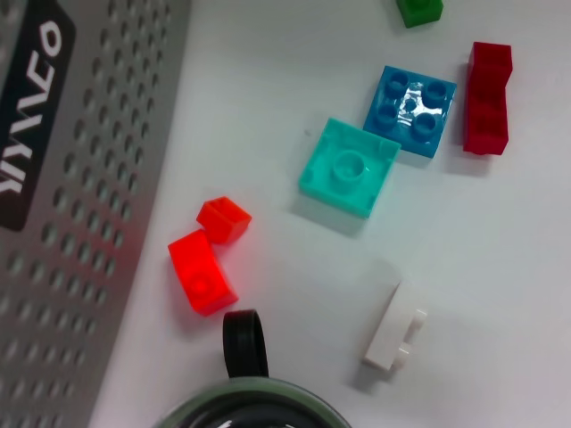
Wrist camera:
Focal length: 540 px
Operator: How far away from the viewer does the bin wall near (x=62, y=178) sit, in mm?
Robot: 150
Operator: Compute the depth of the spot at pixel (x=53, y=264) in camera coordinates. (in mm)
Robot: 153
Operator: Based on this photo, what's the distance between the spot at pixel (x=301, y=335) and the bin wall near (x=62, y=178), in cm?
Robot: 10.9
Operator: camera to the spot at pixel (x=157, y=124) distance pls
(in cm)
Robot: 21.4
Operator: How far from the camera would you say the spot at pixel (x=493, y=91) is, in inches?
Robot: 9.0
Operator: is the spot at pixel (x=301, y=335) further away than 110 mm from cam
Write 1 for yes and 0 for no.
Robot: 1
